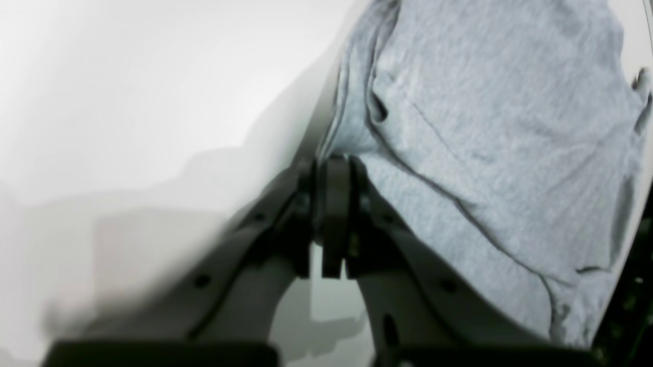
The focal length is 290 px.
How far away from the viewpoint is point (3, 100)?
8.5cm

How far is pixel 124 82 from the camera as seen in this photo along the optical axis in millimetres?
101

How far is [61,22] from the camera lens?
0.090 m

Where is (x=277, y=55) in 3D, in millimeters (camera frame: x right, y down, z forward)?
(-21, -55, 124)

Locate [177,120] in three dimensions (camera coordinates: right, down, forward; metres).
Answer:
(-0.056, -0.024, 0.110)

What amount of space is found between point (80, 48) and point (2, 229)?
2.47 inches

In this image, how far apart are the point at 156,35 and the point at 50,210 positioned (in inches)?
2.74

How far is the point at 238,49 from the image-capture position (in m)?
0.116

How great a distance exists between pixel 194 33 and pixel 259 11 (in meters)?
0.028

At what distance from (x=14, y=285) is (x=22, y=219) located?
0.076 ft

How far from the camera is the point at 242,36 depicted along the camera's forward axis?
116mm

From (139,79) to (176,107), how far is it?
0.56 inches

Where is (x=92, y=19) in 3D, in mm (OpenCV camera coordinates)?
(-76, -53, 93)

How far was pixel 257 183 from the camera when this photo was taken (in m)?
0.131

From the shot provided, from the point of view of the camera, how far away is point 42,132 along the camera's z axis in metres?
0.092

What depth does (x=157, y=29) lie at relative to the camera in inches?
4.03

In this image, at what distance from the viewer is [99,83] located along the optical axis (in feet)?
0.319

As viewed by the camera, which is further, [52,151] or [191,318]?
[52,151]

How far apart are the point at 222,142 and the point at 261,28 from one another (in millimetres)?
50

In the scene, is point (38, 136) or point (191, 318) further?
point (38, 136)

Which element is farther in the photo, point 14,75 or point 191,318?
point 14,75
